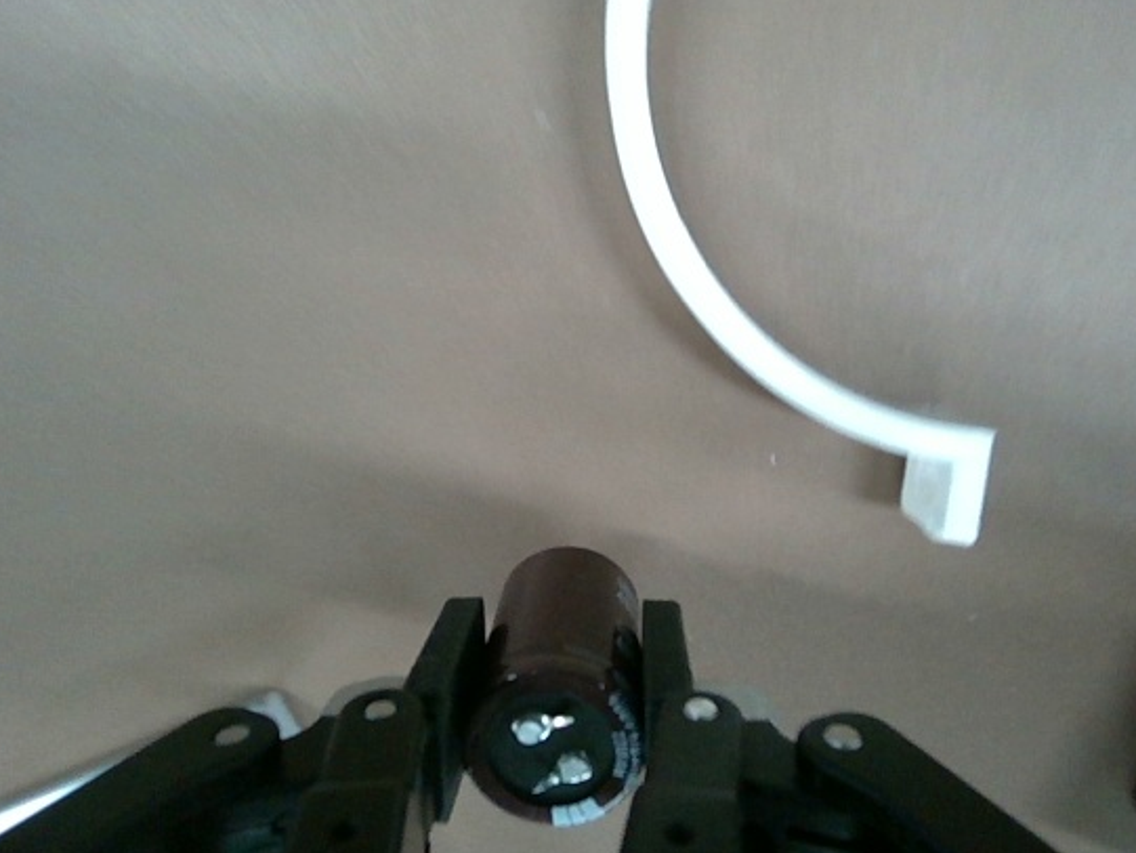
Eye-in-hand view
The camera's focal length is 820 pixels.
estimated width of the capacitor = 2.5 cm
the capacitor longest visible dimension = 5.0 cm
